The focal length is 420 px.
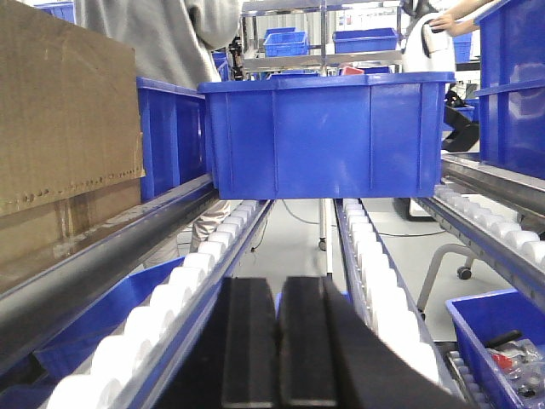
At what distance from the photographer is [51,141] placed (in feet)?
1.157

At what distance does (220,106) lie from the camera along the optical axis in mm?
617

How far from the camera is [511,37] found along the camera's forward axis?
0.744 metres

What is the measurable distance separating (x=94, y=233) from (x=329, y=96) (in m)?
0.350

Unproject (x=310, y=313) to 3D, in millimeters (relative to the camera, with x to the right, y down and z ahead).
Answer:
(9, 29, 98)

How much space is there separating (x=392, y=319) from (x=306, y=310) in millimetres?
211

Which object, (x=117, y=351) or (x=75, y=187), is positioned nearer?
(x=117, y=351)

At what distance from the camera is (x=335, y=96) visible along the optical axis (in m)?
0.580

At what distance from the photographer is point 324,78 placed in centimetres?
56.7

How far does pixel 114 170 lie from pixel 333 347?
1.388ft

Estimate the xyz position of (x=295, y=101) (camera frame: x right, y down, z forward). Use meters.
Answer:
(0.033, -0.126, 0.594)

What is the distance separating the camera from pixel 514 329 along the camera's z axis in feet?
3.470

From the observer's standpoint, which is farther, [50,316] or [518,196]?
[518,196]

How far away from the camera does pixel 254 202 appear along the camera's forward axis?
652mm

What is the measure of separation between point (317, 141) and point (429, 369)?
40.1 cm

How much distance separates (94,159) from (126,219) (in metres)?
0.074

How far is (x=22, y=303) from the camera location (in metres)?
0.283

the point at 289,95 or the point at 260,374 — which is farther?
the point at 289,95

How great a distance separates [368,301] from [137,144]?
1.137ft

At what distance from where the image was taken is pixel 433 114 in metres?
0.581

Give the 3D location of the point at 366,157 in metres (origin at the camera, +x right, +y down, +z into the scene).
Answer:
(0.136, -0.049, 0.602)

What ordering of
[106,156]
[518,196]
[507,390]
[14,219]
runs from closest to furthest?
[14,219] < [106,156] < [518,196] < [507,390]

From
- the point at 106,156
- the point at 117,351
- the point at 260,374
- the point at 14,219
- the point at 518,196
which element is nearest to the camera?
the point at 260,374
